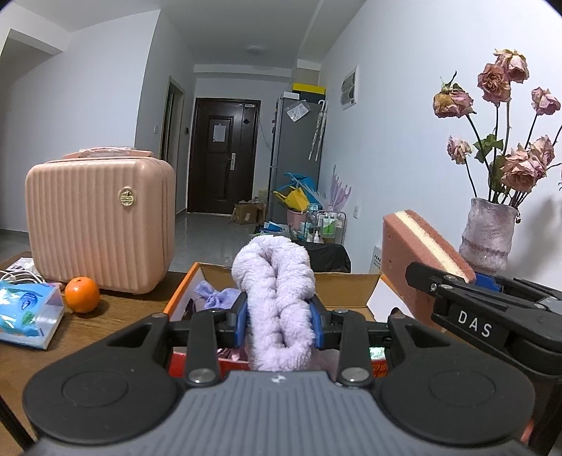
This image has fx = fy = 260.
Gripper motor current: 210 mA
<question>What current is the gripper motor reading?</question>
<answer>210 mA</answer>
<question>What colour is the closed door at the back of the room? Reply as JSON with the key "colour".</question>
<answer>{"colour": "dark brown"}</answer>
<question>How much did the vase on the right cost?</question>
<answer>I can't tell what the vase cost from a photo.</answer>
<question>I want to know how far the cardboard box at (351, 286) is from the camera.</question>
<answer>Somewhere near 45.2 centimeters.</answer>
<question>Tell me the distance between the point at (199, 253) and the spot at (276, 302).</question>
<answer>Looks like 286.4 centimeters.</answer>
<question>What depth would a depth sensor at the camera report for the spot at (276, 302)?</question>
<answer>I'd say 13.1 centimeters.</answer>
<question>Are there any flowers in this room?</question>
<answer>Yes, there are flowers standing in a vase on the right.</answer>
